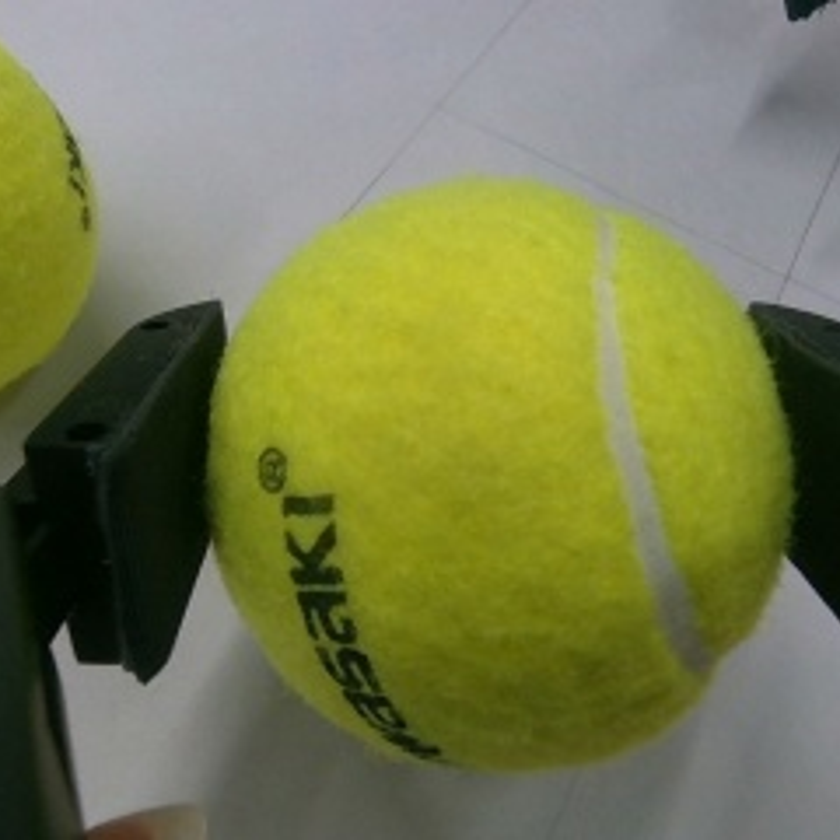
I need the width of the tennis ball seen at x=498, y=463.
Something like 5.7 cm.
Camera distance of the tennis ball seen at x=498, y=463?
It's 6.1 cm away.
